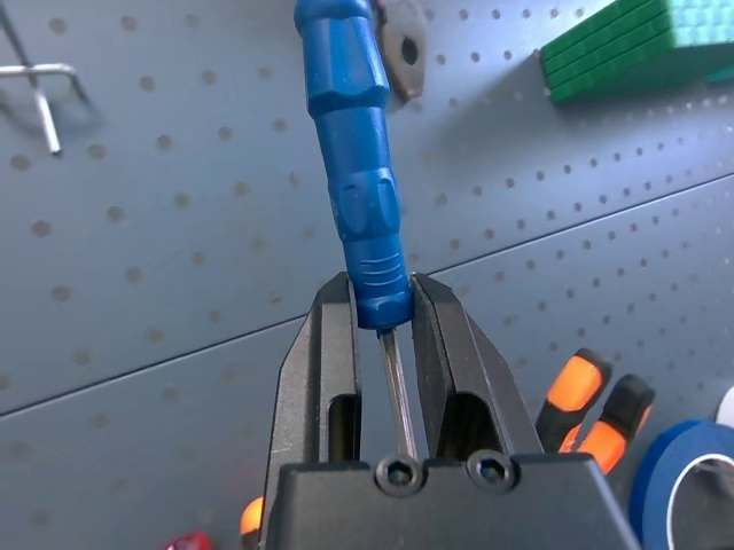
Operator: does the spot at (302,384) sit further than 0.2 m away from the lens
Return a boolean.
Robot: False
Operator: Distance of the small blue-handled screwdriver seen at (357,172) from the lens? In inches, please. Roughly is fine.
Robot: About 4 in
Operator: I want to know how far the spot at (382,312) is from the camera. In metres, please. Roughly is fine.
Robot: About 0.12 m
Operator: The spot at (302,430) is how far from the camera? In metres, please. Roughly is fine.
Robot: About 0.08 m
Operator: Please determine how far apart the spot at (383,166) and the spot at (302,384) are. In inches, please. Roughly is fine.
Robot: About 2 in
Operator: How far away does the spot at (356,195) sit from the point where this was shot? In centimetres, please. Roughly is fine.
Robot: About 11 cm
